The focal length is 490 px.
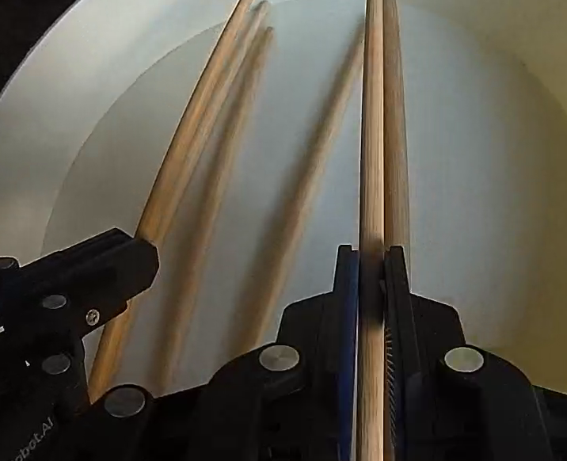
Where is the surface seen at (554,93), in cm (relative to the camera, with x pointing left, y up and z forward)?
(-10.4, 5.1, 16.1)

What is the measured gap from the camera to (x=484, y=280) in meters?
0.16

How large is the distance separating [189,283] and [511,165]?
0.439 ft

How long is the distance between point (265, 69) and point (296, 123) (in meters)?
0.04

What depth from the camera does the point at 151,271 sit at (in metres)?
0.16

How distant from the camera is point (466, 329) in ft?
0.51

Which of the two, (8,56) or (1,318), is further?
(8,56)

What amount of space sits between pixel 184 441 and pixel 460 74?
169mm

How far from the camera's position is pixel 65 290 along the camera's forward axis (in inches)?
5.29

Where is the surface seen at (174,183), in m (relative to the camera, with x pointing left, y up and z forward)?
(0.045, 0.018, 0.195)

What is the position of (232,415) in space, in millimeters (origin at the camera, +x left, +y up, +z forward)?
(9, -29, 72)

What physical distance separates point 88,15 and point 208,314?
153mm

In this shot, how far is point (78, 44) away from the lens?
21.9cm

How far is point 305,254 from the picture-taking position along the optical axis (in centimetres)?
18.4

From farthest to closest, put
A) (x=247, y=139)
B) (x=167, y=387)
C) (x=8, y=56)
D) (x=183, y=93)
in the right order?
(x=8, y=56) → (x=183, y=93) → (x=247, y=139) → (x=167, y=387)

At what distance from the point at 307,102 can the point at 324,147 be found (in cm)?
2.5

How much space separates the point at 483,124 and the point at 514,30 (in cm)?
4.1

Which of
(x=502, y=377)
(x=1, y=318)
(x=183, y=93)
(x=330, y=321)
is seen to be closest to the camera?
(x=502, y=377)

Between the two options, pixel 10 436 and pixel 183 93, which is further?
pixel 183 93

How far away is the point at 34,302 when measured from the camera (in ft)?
0.42

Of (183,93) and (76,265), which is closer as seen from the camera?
(76,265)

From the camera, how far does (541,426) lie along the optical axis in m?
0.06

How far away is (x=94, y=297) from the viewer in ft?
0.46
